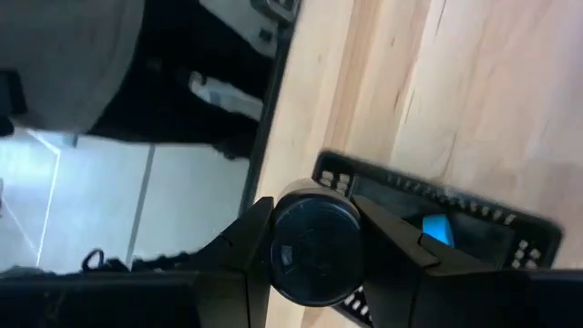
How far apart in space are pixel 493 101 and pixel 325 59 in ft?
0.515

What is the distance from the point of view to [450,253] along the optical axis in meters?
0.065

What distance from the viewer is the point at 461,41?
23.6cm

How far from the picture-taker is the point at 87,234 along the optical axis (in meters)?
1.975

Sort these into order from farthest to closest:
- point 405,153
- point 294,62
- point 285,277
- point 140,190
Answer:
point 140,190
point 294,62
point 405,153
point 285,277

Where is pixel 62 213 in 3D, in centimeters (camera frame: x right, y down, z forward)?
(-173.9, 39.9, 225.8)

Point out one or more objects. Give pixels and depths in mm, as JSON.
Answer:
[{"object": "dark round-ended cylinder", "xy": [313, 248], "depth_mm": 80}, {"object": "blue paint tube", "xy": [437, 227], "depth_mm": 205}]

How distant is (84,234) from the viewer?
6.596 feet

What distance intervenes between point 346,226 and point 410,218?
6.23 inches

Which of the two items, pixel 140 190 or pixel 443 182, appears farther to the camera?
pixel 140 190

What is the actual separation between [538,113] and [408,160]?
0.092m

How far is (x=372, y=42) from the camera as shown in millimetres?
280

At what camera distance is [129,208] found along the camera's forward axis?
1.704m

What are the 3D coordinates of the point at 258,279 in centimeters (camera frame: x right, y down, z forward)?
(-0.8, 2.8, 7.2)

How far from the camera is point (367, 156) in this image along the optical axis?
274 millimetres

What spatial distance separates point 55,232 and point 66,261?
1.031ft

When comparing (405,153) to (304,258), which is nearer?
(304,258)

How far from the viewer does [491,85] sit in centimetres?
22.2
